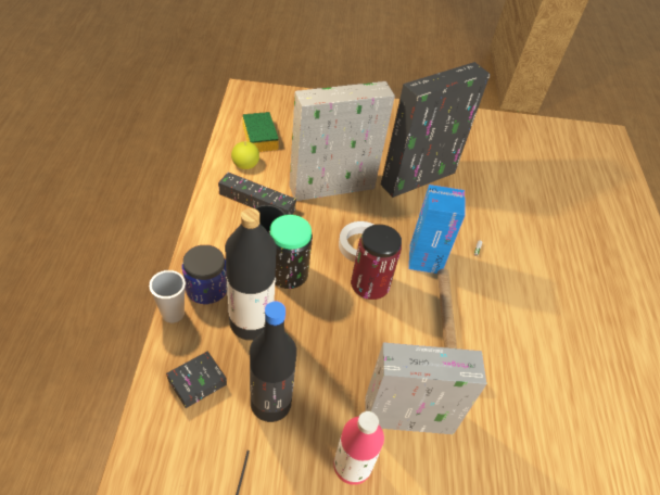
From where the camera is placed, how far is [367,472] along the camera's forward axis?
0.943 m

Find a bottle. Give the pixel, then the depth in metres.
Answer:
(358,448), 0.872 metres

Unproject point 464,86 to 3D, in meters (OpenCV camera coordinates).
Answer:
(0.290, -0.349, 1.287)

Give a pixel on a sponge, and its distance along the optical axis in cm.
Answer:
[261, 130], 150.4 cm

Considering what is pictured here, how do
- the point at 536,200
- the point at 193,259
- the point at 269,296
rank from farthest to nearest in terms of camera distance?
the point at 536,200 > the point at 193,259 > the point at 269,296

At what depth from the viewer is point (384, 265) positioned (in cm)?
114.1

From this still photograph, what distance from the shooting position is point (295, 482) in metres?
0.965

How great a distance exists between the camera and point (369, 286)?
46.93 inches

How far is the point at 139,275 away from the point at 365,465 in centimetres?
131.4

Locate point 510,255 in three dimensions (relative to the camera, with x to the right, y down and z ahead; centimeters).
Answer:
(41.6, 1.9, 135.7)

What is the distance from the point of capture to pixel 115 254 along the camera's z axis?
202.8 centimetres

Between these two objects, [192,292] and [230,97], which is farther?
[230,97]

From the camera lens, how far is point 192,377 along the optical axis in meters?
1.041

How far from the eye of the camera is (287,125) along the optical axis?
159.1 cm

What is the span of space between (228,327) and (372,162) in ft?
1.727

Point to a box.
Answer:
[432,127]

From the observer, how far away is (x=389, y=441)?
103.1 centimetres

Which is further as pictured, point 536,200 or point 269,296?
point 536,200

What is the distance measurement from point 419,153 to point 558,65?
160.9 cm

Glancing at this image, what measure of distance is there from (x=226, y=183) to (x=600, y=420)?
3.046 ft
